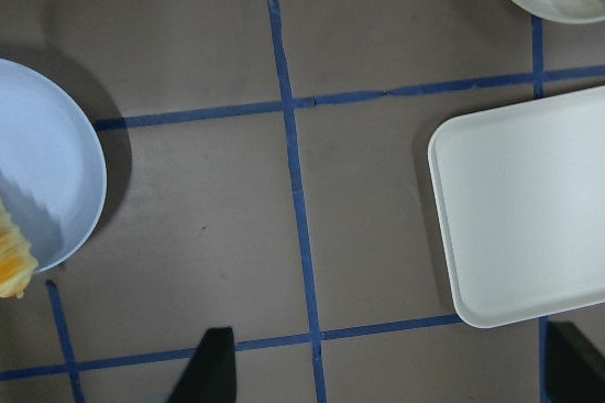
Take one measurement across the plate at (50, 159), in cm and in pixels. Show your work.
True span ~ 17.0 cm
Opposite edges: (50, 82), (50, 268)
Span in the image = 268 - 82 = 186 px
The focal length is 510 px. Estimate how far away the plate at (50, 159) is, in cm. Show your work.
Depth = focal length * true span / span in the image = 510 * 17.0 / 186 = 46.6 cm
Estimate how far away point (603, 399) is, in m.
0.11
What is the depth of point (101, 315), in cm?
50.2
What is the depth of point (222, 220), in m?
0.49
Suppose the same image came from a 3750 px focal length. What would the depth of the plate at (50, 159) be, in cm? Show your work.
Depth = focal length * true span / span in the image = 3750 * 17.0 / 186 = 342.7 cm
